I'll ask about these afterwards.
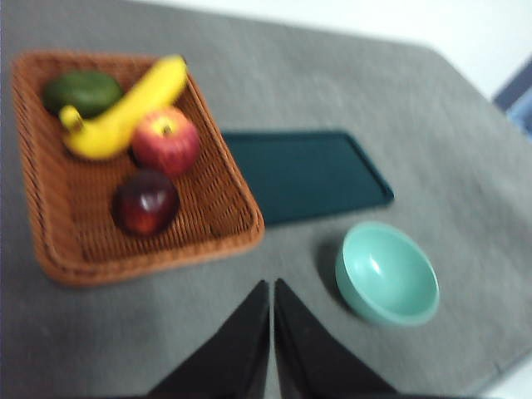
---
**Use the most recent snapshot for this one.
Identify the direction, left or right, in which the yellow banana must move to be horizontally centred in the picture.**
right

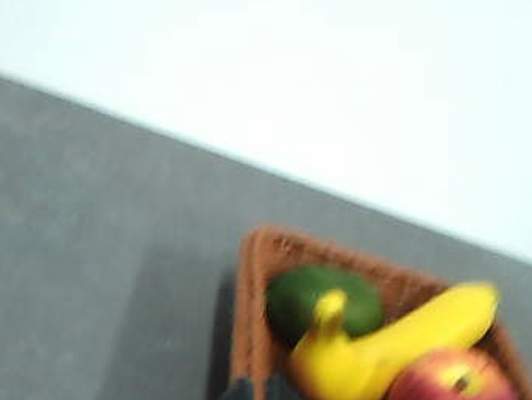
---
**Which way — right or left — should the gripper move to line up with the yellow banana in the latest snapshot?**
right

